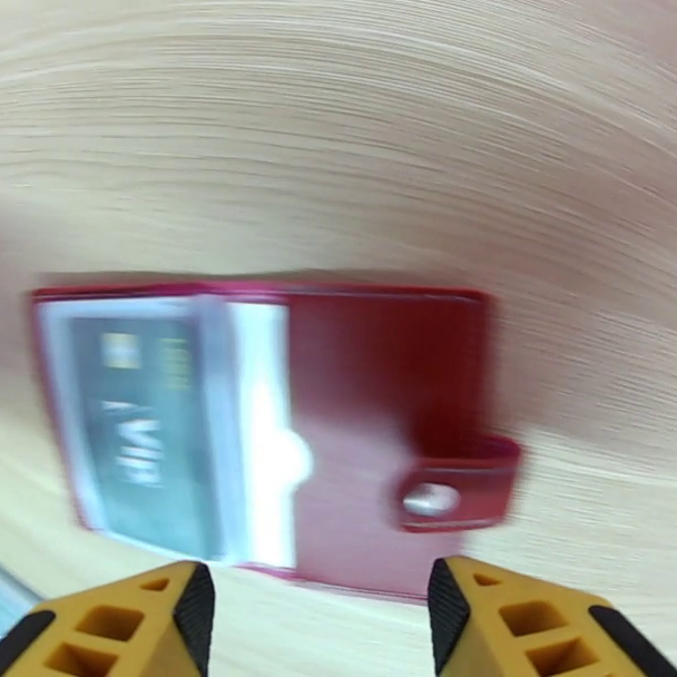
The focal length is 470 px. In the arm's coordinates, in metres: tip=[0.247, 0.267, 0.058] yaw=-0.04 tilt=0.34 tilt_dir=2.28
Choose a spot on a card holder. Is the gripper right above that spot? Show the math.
Card holder: pixel (292, 431)
Going straight down, the gripper lands at: (364, 472)
Error right in the image: about -0.022 m
Error up in the image: about 0.012 m
Image right, in the arm's axes = (cos(yaw), sin(yaw)) = (cos(-0.04), sin(-0.04)) = (0.999, -0.040)
Image up, in the arm's axes = (-sin(yaw), cos(yaw)) = (0.040, 0.999)
Move = error right * image right + error up * image up = -0.022 * (0.999, -0.040) + 0.012 * (0.040, 0.999) = (-0.021, 0.013) m
Target = tip + move = (0.247, 0.267) + (-0.021, 0.013) = (0.226, 0.280) m
Distance to move = sqrt((-0.021)^2 + 0.013^2) = 0.025 m
Lined up (within 0.02 m)? 0.025 >= 0.02, so no
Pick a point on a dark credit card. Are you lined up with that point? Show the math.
Dark credit card: pixel (143, 414)
Going straight down, the gripper lands at: (364, 472)
Error right in the image: about -0.071 m
Error up in the image: about 0.015 m
Image right, in the arm's axes = (cos(yaw), sin(yaw)) = (cos(-0.04), sin(-0.04)) = (0.999, -0.040)
Image up, in the arm's axes = (-sin(yaw), cos(yaw)) = (0.040, 0.999)
Move = error right * image right + error up * image up = -0.071 * (0.999, -0.040) + 0.015 * (0.040, 0.999) = (-0.070, 0.018) m
Target = tip + move = (0.247, 0.267) + (-0.070, 0.018) = (0.177, 0.285) m
Distance to move = sqrt((-0.070)^2 + 0.018^2) = 0.072 m
Lined up (within 0.02 m)? 0.072 >= 0.02, so no
